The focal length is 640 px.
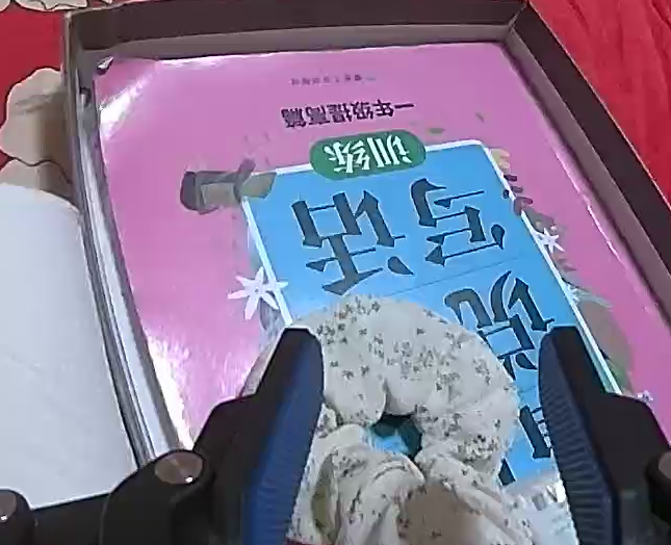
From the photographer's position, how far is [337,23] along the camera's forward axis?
27.0 centimetres

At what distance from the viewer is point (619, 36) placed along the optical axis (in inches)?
13.99

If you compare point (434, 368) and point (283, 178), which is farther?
point (283, 178)

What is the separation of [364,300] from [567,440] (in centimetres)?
11.3

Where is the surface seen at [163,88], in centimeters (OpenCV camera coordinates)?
(-7.0, -7.0, 24.0)

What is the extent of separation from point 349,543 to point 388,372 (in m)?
0.062

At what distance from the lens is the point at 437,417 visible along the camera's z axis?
19.6cm

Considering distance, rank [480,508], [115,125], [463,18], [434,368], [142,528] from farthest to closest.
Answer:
[463,18], [115,125], [434,368], [480,508], [142,528]

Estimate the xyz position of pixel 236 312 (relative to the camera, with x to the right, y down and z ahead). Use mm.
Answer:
(-33, 14, 213)

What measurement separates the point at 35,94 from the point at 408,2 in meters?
0.172

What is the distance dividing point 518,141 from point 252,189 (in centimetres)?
13.1

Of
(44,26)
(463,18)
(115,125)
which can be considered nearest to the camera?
(115,125)

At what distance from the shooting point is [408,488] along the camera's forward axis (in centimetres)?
14.9

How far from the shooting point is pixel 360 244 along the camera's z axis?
23.8 centimetres

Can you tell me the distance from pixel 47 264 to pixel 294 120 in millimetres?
141

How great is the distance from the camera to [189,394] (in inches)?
7.74

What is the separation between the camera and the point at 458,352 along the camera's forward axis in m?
0.209

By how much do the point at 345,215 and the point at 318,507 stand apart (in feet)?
0.381

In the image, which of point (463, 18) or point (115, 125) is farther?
point (463, 18)

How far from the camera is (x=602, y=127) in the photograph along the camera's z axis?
27.3 centimetres

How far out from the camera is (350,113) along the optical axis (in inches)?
10.40

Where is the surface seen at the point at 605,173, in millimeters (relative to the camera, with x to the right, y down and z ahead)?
(126, -45, 277)

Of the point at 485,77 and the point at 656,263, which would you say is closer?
the point at 656,263
